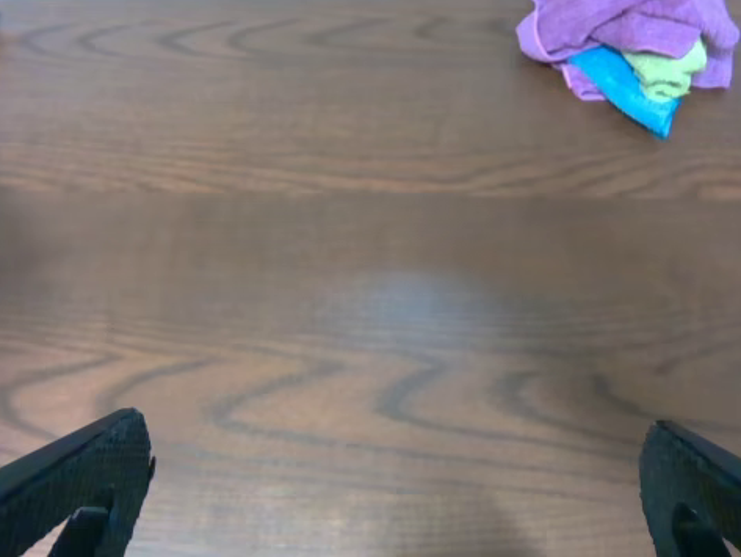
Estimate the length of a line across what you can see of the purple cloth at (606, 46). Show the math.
Physical span ~ 21.7 cm
Edges: (520, 46), (733, 46)
Span in pixels = 733 - 520 = 213 px
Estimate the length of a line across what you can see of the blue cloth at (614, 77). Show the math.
Physical span ~ 12.1 cm
Edges: (582, 52), (671, 121)
Span in pixels = sqrt((671 - 582)**2 + (121 - 52)**2) = 113 px
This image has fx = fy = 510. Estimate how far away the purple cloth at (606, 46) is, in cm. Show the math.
Depth = focal length * physical span / span in pixels = 510 * 21.7 / 213 = 52.0 cm
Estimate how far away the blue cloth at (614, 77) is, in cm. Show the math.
Depth = focal length * physical span / span in pixels = 510 * 12.1 / 113 = 54.6 cm
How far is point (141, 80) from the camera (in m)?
0.613
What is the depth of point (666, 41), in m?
0.499
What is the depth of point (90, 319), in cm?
46.0
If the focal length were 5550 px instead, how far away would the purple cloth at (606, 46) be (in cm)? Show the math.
Depth = focal length * physical span / span in pixels = 5550 * 21.7 / 213 = 565.4 cm
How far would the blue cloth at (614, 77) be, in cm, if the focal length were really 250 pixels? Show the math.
Depth = focal length * physical span / span in pixels = 250 * 12.1 / 113 = 26.8 cm
